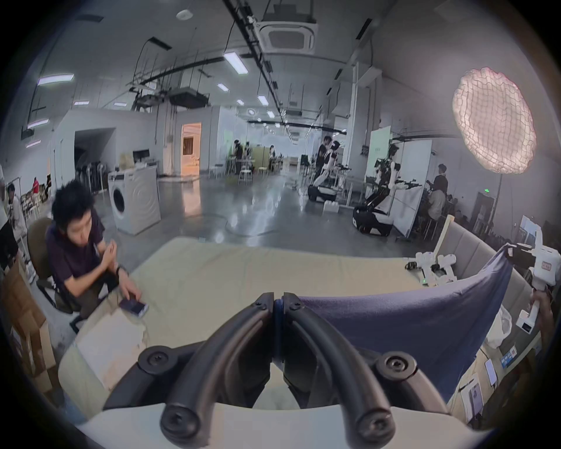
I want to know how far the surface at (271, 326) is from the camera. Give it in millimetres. The depth of the surface at (271, 326) is 84 millimetres.
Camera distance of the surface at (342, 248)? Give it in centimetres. In camera coordinates, the surface at (342, 248) has a depth of 203.6 centimetres.
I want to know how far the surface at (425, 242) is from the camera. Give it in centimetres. The surface at (425, 242) has a depth from the camera of 240.8 centimetres.
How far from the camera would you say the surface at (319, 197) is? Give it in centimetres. The surface at (319, 197) is at a depth of 379.3 centimetres.
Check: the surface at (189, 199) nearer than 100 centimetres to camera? no
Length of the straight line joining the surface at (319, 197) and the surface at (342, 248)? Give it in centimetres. The real-world distance between the surface at (319, 197) and the surface at (342, 248) is approximately 200.1 centimetres.
